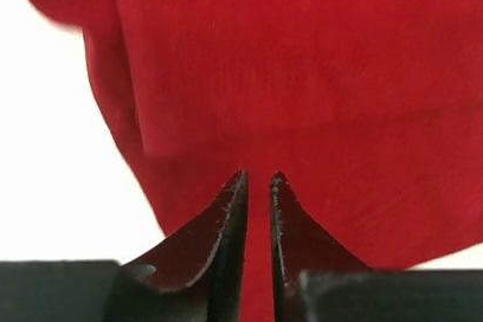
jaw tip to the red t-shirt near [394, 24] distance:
3.3 inches
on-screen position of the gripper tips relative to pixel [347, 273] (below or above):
above
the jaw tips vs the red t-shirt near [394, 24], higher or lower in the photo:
lower
